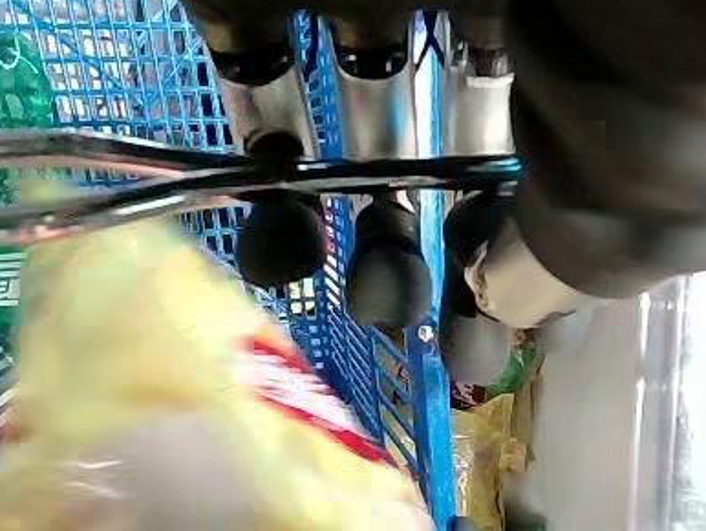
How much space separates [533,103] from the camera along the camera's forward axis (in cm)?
6.6

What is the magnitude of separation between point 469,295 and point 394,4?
6.2 centimetres

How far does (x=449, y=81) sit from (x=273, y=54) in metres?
0.037

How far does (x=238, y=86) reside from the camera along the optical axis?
0.385 feet

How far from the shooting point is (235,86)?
11.8 cm

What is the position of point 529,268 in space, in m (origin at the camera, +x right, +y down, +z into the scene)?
(0.028, 0.001, 0.091)

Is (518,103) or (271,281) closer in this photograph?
(518,103)

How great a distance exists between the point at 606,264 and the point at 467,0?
0.037 m

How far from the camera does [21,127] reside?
0.326m

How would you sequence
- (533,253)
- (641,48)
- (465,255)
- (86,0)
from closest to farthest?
(641,48) < (533,253) < (465,255) < (86,0)

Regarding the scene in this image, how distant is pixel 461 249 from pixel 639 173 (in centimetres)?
6.2

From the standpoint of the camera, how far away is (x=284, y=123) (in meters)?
0.125

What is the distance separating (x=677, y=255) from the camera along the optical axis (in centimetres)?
6.7

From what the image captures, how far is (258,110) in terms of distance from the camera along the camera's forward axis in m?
0.122

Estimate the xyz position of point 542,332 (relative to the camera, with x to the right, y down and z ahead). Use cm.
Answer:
(3.9, 1.4, 11.5)

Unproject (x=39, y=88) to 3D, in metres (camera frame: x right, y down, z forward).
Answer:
(-0.171, -0.095, 0.339)

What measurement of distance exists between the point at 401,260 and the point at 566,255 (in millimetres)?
54

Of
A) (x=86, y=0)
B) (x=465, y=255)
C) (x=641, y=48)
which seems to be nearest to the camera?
(x=641, y=48)

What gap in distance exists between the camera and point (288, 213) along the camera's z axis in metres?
0.126

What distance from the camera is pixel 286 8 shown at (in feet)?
0.277

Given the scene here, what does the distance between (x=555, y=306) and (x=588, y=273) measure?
2.0cm

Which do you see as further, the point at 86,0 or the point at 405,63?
the point at 86,0
